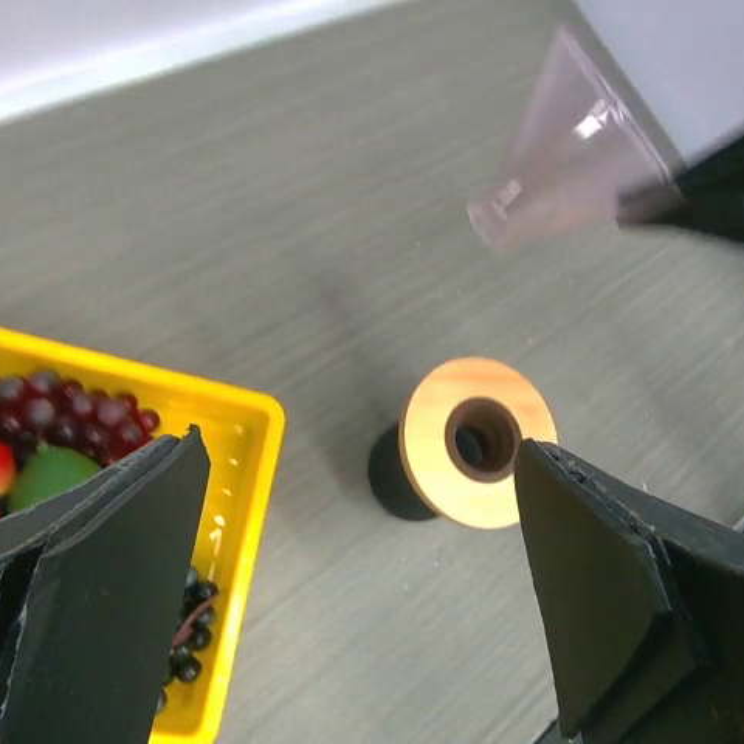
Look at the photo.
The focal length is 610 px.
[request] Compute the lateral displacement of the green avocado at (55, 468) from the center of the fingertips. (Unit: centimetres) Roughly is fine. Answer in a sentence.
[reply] With respect to the gripper tips, the lateral displacement of the green avocado at (55, 468) is 20 centimetres to the left.
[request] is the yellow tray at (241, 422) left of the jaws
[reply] yes
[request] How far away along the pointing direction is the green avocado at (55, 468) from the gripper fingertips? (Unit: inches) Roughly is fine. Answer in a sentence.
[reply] Along where the gripper points, the separation between its tips and the green avocado at (55, 468) is 5 inches.
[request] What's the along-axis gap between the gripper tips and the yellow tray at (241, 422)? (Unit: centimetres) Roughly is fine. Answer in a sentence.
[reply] Ignoring sideways offset, the yellow tray at (241, 422) is ahead of the fingertips along the approach axis by 21 centimetres.
